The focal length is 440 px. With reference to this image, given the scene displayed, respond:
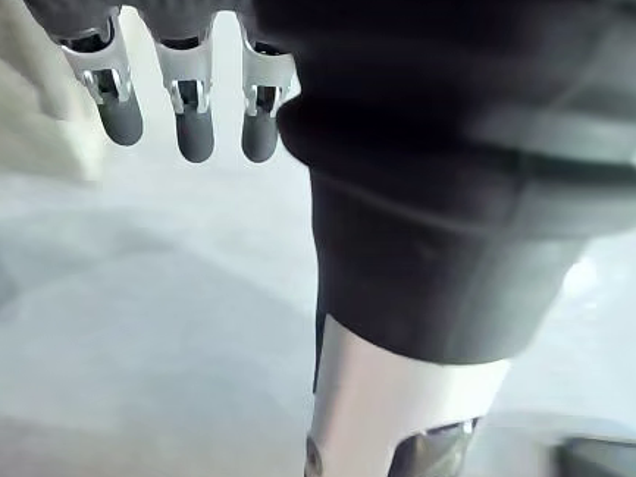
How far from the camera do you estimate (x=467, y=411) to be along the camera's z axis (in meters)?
0.08

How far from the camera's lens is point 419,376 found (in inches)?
3.13

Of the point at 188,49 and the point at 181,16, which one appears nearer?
the point at 181,16

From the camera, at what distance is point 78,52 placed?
0.12 meters

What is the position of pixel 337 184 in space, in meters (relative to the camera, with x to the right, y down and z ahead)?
(0.003, -0.008, 0.067)

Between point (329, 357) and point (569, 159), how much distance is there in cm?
5.5

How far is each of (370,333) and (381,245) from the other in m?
0.02

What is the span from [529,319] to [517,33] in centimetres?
4.6

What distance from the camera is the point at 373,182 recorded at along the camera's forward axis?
2.47 inches

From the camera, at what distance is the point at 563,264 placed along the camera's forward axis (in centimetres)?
7.1

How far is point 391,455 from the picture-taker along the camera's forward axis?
91 mm

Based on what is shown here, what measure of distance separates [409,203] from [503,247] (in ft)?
0.05

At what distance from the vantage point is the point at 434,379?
0.08 metres

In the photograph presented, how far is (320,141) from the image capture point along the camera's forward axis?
0.213 feet

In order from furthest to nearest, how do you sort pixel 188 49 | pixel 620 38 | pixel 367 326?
pixel 188 49
pixel 367 326
pixel 620 38

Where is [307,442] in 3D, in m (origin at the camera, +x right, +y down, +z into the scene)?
(-0.003, 0.048, 0.106)

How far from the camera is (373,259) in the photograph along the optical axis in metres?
0.07

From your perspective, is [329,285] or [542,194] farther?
[329,285]

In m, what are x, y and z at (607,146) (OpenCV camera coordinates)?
(0.037, -0.012, 0.060)

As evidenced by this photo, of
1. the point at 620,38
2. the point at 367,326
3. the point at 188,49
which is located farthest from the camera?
the point at 188,49

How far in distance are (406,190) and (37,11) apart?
0.09m

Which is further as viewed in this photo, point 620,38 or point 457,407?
point 457,407
